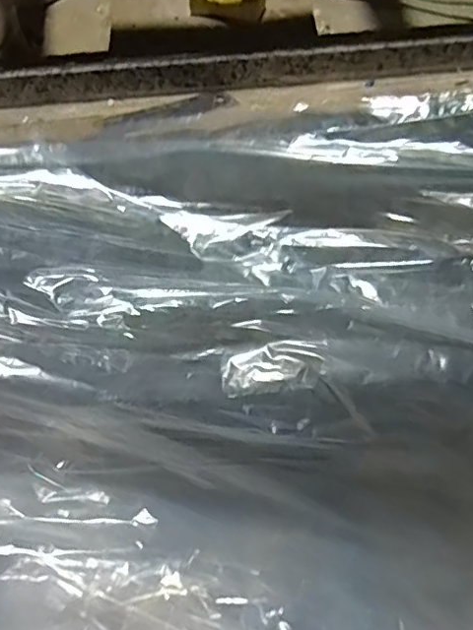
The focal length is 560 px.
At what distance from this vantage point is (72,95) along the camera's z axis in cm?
39.2

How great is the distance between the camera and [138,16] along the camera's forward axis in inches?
15.71

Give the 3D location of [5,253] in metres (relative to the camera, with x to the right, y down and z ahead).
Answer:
(-0.123, -0.033, 0.298)

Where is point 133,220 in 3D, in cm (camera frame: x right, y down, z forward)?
(-6.2, -5.7, 33.6)

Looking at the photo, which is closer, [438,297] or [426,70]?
[438,297]

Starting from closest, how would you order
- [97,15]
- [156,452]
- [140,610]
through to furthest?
[156,452]
[140,610]
[97,15]

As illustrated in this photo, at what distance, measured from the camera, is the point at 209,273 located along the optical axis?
1.094 ft

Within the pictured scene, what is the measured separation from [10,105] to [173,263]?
0.18 meters

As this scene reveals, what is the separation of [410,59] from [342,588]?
14.67 inches

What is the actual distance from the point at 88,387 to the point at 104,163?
0.475 ft

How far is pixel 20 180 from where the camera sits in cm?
32.6

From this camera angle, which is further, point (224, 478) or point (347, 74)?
point (347, 74)

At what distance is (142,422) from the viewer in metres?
0.30

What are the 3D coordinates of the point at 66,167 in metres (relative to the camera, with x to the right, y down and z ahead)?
(-0.104, -0.090, 0.340)

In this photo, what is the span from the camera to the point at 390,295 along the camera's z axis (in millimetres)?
333

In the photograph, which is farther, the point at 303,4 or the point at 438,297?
the point at 303,4

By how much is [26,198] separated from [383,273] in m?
0.21

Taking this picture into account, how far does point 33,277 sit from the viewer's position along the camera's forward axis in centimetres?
29.9

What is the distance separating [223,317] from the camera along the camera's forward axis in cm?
30.3

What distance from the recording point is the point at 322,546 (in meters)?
0.41

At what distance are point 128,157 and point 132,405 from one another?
0.16 metres

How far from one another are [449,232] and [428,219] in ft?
0.05

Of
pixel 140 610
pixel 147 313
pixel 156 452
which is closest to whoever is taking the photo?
pixel 147 313
